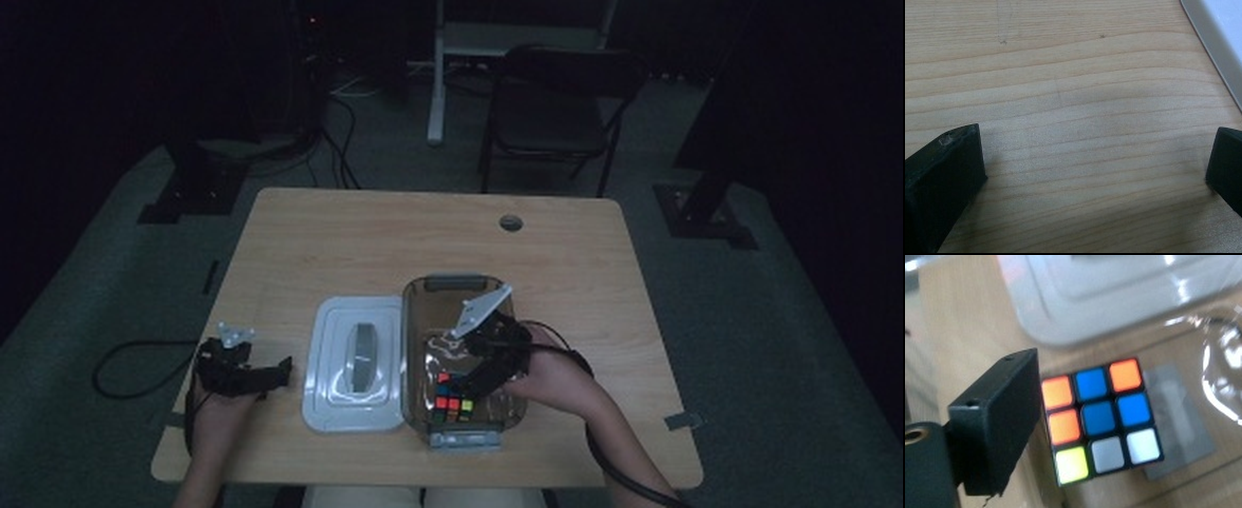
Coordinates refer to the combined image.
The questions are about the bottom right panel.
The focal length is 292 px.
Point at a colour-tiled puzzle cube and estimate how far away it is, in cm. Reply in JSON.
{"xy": [1100, 419], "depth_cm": 16.2}
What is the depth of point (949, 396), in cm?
21.6
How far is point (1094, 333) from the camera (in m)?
0.229
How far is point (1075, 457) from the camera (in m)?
0.157
